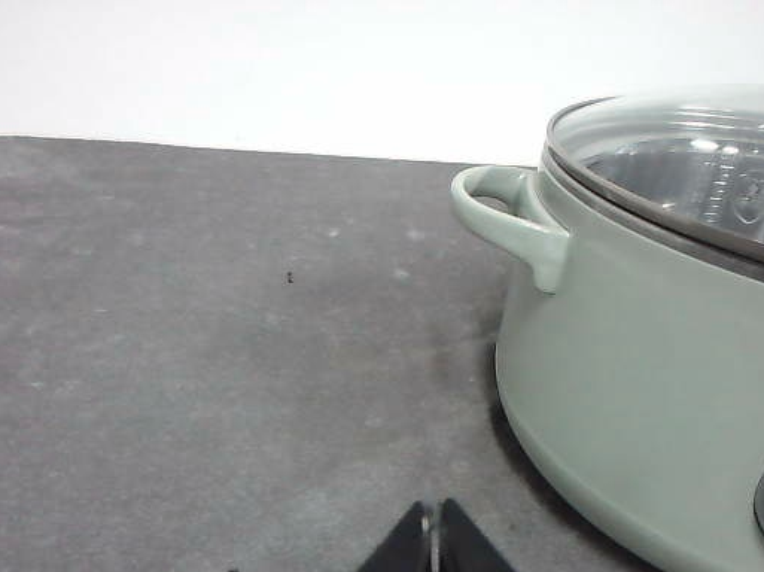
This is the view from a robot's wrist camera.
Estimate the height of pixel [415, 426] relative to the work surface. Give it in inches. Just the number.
0.0

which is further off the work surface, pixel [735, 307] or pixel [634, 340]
pixel [735, 307]

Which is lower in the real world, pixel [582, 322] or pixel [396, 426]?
pixel [396, 426]

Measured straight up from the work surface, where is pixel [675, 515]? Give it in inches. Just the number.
2.0

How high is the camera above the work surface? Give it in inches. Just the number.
8.3

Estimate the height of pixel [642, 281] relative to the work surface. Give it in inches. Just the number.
4.8

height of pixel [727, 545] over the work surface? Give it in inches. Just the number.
1.9

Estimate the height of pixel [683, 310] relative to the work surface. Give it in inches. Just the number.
4.7

